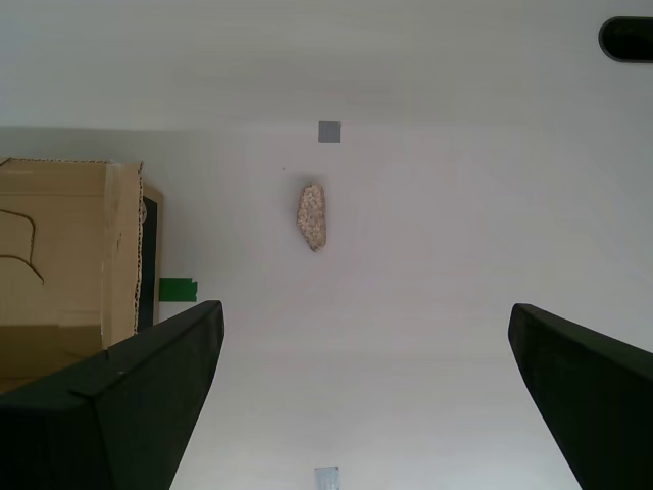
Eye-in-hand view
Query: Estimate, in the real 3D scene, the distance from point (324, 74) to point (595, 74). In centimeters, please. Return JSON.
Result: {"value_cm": 33}
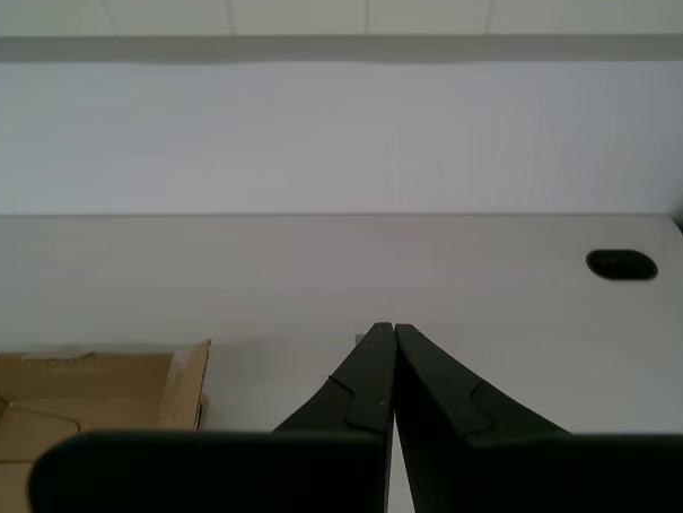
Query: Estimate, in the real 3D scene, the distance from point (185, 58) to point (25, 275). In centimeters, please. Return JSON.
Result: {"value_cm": 41}
